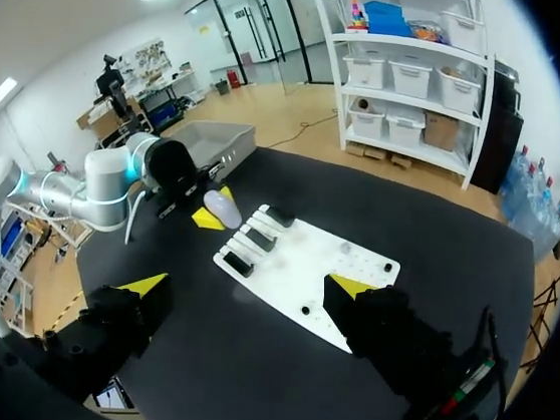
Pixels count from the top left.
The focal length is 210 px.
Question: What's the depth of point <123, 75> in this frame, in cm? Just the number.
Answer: 259.9

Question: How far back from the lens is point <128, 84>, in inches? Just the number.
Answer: 108.7

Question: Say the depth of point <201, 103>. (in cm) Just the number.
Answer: 388.2

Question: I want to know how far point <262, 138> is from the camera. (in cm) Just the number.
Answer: 221.4

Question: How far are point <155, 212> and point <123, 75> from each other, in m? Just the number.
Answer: 4.191

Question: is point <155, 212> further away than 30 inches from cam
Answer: No

